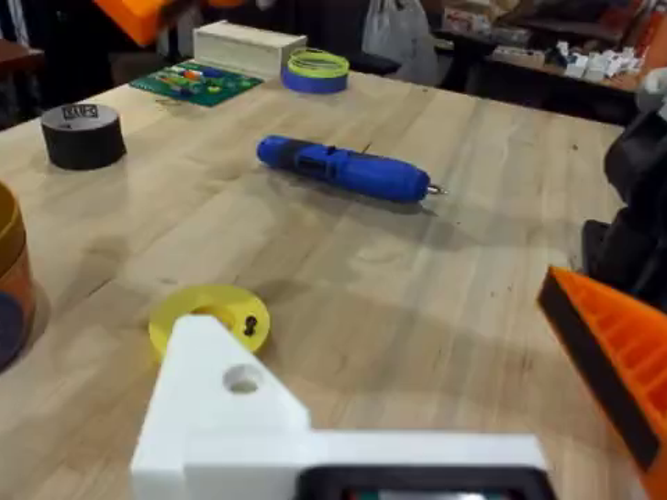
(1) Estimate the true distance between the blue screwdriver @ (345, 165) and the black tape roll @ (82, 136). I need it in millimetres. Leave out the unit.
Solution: 293
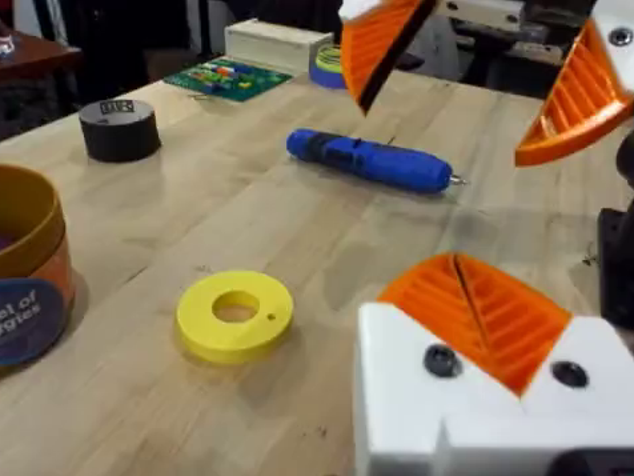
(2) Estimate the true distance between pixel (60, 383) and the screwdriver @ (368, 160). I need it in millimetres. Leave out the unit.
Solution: 379
